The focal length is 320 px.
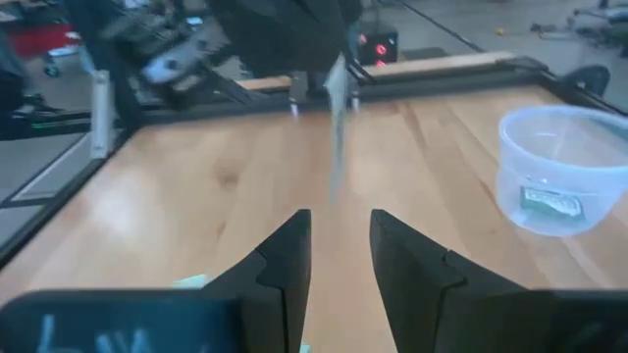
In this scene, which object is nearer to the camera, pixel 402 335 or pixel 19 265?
pixel 402 335

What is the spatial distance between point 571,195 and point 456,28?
162.43 inches

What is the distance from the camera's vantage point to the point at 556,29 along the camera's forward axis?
10.755 ft

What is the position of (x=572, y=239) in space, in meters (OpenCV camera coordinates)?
(0.228, 0.057, 0.276)

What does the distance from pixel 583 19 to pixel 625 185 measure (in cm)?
426.4

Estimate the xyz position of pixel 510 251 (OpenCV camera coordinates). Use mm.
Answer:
(172, 67, 274)

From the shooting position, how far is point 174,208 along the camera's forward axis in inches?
15.03

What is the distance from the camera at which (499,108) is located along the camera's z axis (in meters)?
0.49

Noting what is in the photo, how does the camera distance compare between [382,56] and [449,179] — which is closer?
[449,179]

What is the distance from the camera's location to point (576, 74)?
1.551ft

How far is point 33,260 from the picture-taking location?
1.101 ft

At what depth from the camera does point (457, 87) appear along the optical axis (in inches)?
21.67

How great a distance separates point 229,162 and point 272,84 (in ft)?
0.80

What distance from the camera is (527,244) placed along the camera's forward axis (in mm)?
277

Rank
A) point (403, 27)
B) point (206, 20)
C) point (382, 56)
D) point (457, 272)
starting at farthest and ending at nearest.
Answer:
point (403, 27), point (382, 56), point (206, 20), point (457, 272)

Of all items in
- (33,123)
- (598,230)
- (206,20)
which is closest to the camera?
(206,20)

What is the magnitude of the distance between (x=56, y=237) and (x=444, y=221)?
1.404 feet

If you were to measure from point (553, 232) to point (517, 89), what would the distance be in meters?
0.35

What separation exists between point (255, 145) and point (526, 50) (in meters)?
3.40

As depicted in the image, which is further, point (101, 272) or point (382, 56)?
point (382, 56)

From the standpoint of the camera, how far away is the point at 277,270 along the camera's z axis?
0.205 feet

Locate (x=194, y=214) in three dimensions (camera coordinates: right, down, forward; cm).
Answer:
(-13.7, 4.6, 36.8)

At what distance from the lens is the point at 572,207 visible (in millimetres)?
252
